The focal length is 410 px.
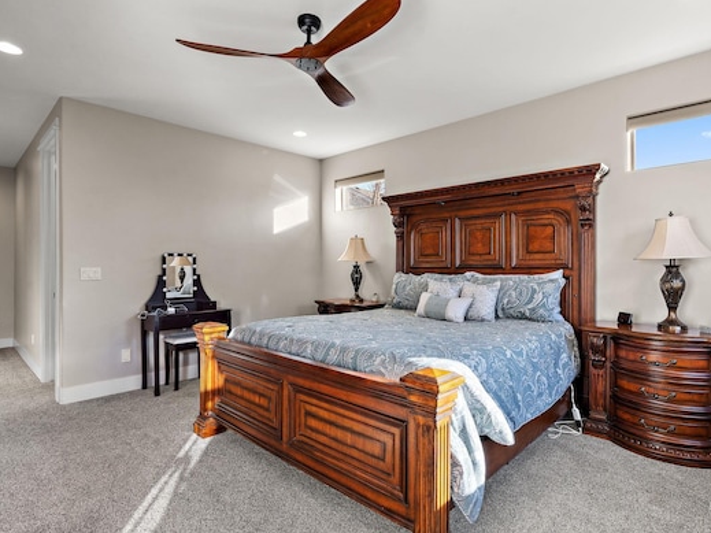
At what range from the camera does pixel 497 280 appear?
11.8 ft

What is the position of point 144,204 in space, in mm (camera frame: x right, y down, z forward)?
(-2170, -639, 4338)

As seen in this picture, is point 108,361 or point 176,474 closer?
point 176,474

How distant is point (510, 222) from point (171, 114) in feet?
11.6

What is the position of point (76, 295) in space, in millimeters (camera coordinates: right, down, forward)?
(-2590, 265, 3946)

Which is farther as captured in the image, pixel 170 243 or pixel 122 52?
pixel 170 243

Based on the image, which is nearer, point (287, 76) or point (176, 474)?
point (176, 474)

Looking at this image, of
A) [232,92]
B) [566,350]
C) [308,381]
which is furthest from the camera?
[232,92]

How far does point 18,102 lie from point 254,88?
230cm

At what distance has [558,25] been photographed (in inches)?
102

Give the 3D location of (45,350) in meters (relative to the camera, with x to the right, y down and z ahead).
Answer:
(-3.43, 0.93, 4.75)

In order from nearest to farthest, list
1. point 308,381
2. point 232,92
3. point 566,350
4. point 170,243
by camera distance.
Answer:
point 308,381
point 566,350
point 232,92
point 170,243

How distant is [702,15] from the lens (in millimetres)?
2456

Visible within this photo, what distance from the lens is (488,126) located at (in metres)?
4.14

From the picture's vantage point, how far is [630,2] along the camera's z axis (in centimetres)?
234

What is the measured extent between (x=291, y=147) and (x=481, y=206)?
266 cm

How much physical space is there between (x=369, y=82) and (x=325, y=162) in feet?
8.39

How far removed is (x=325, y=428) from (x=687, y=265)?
2862 millimetres

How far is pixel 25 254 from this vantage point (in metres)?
5.77

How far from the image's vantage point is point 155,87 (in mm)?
3598

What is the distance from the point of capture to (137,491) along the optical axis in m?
2.37

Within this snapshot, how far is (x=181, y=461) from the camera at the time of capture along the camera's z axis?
8.90 ft

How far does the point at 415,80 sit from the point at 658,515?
3.28 m
